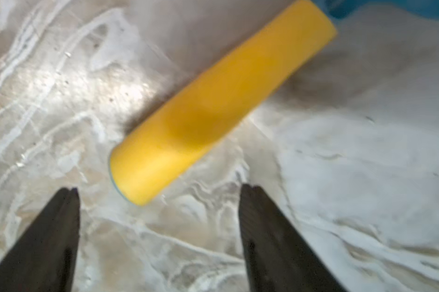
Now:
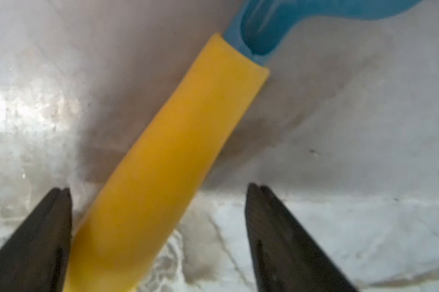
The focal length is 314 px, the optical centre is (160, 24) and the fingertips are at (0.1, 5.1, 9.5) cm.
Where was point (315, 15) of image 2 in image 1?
[386, 3]
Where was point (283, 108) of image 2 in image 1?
[350, 78]
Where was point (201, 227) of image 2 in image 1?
[266, 164]
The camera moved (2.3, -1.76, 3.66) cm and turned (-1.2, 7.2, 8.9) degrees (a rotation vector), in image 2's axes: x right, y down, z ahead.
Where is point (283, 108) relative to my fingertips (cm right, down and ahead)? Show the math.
Same point in image 1: (350, 78)
Lens distortion: small
Without the rotation = (350, 78) rotated by (1.2, -7.2, -8.9) degrees = (304, 43)
Shift in y = 43 - 108 = -65 px
Pixels from centre = 43 - 24 = 19 px
Depth = (focal length * move down - pixels from centre * move ahead) / shift = (314 * (-1.76) - 19 * 3.66) / (-65) = (-552.64 - 69.54) / (-65) = -622.18 / (-65) = 9.6 cm
Right of the camera: about 3.7 cm
Down from the camera: about 2.4 cm
From the fingertips = (right, down, depth) - fingertips = (3.7, 2.4, 9.6) - (0.1, 5.1, 9.5) = (3.6, -2.7, 0.1) cm
Would the fingertips close on that exact spot? no
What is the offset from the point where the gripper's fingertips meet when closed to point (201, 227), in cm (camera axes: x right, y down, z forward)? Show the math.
Same point in image 1: (266, 164)
Lens distortion: small
Without the rotation = (266, 164) rotated by (1.2, -7.2, -8.9) degrees = (242, 137)
Shift in y = 137 - 227 = -90 px
Pixels from centre = 137 - 24 = 113 px
Depth = (focal length * move down - pixels from centre * move ahead) / shift = (314 * (-1.76) - 113 * 3.66) / (-90) = (-552.64 - 413.58) / (-90) = -966.22 / (-90) = 10.7 cm
Right of the camera: about 1.4 cm
Down from the camera: about 6.5 cm
From the fingertips = (right, down, depth) - fingertips = (1.4, 6.5, 10.7) - (0.1, 5.1, 9.5) = (1.3, 1.4, 1.2) cm
Would the fingertips close on that exact spot? maybe
